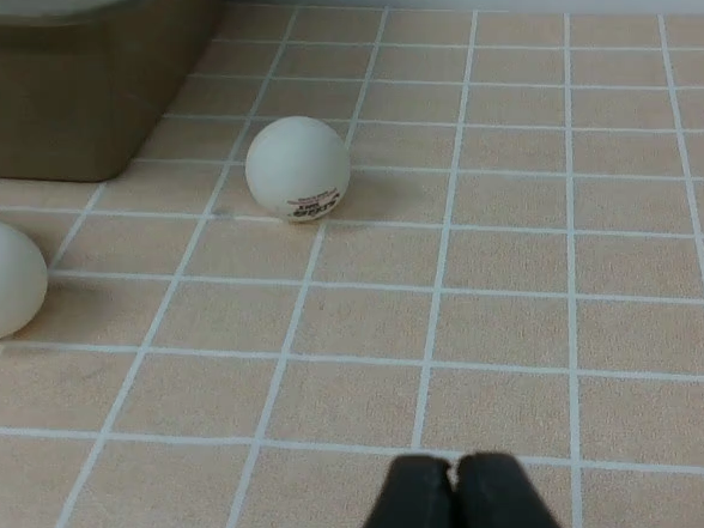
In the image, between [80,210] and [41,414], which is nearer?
[41,414]

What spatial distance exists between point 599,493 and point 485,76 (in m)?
0.261

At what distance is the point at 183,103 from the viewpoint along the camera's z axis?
50.8cm

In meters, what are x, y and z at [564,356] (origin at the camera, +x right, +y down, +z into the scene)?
(0.070, 0.030, 0.354)

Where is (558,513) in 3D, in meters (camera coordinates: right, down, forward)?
(0.058, 0.070, 0.302)

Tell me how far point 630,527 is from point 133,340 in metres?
0.175

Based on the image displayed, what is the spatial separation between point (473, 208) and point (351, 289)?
6.7 cm

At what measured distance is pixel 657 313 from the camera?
0.368 m

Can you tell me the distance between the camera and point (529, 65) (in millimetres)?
521

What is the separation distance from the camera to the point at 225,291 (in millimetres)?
392

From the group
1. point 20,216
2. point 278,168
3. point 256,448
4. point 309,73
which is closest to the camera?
point 256,448

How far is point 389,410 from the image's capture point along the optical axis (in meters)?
0.339

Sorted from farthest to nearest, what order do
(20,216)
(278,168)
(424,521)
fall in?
1. (20,216)
2. (278,168)
3. (424,521)

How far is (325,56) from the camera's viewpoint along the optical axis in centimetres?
53.8

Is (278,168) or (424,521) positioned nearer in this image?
(424,521)

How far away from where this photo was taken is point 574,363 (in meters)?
0.350

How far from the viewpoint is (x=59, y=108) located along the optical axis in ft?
1.374

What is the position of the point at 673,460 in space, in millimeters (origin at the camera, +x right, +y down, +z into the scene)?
(94, 58, 315)

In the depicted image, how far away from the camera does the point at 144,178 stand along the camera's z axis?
17.95 inches

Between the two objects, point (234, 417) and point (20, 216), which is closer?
point (234, 417)

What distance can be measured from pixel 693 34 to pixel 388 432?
0.312m

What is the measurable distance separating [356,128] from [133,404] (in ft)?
0.599

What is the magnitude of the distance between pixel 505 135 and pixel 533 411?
6.64 inches
